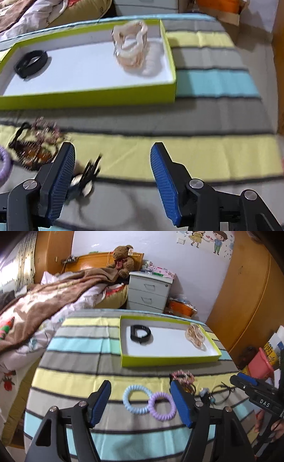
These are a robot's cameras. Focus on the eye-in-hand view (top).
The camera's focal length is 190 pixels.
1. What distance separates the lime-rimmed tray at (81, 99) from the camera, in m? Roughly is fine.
around 0.21 metres
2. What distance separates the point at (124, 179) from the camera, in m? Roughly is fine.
around 0.17 metres
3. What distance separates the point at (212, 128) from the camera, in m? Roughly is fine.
around 0.19 metres
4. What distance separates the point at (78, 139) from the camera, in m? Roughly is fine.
around 0.20 metres
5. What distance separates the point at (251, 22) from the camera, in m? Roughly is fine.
around 1.09 metres
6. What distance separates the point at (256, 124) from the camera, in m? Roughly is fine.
around 0.19 metres
